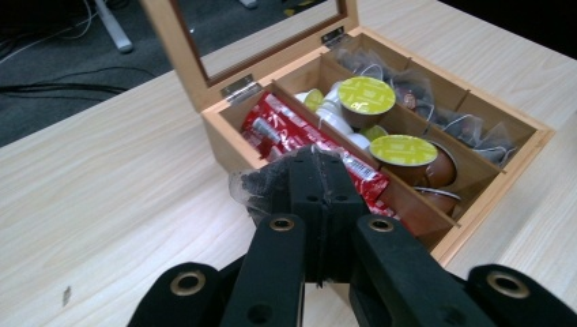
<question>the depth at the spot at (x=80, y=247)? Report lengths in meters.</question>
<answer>About 0.278 meters from the camera.</answer>
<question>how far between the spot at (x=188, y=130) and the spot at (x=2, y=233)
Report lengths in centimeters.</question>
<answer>20.6 centimeters</answer>
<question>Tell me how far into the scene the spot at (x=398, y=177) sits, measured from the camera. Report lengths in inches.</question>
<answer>Its depth is about 9.3 inches.</answer>
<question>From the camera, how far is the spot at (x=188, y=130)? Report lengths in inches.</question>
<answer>Its depth is about 14.4 inches.</answer>
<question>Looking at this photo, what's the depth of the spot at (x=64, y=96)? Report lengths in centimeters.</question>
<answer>Roughly 140.0 centimeters from the viewpoint.</answer>
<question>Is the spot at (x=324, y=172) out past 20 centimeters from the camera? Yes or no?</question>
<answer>No.</answer>
